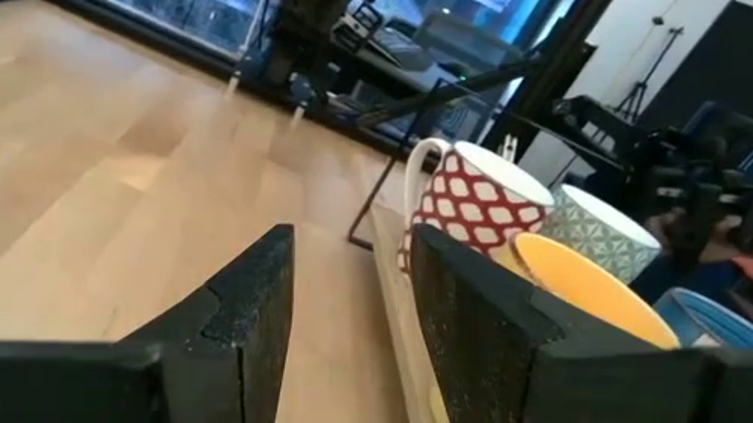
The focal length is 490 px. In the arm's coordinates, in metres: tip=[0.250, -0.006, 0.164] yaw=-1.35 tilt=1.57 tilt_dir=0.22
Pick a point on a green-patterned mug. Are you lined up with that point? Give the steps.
Green-patterned mug: pixel (603, 235)
Going straight down, the gripper lands: below the picture
Offset right in the picture ~ 0.227 m
Offset up in the picture ~ 0.202 m
Picture right, in the arm's axes = (cos(yaw), sin(yaw)) = (cos(-1.35), sin(-1.35)) = (0.219, -0.976)
Picture up, in the arm's axes = (-sin(yaw), cos(yaw)) = (0.976, 0.219)
Move = offset right * picture right + offset up * picture up = 0.227 * (0.219, -0.976) + 0.202 * (0.976, 0.219) = (0.247, -0.177) m
New position = tip + move = (0.250, -0.006) + (0.247, -0.177) = (0.497, -0.183) m
Distance to move = sqrt(0.247**2 + (-0.177)**2) = 0.304 m
Lined up (within 0.02 m)? 0.304 >= 0.02, so no
